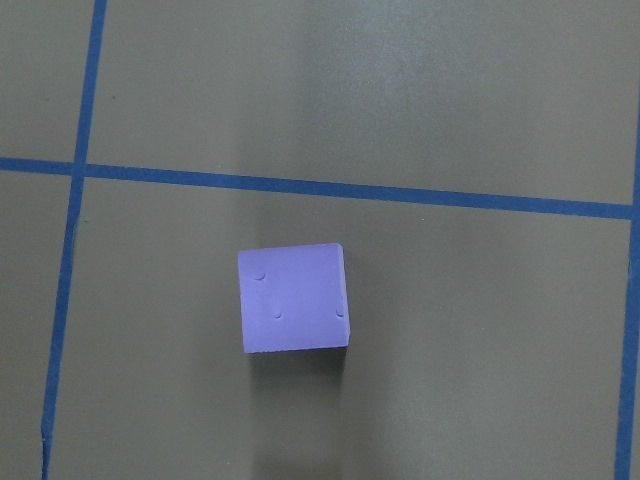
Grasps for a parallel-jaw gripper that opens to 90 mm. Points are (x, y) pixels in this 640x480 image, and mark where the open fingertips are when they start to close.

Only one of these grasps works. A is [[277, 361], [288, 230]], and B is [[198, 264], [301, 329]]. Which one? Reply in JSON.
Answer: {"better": "A", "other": "finger_hits_object"}

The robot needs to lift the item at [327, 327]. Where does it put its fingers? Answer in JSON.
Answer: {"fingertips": [[236, 299], [363, 289]]}

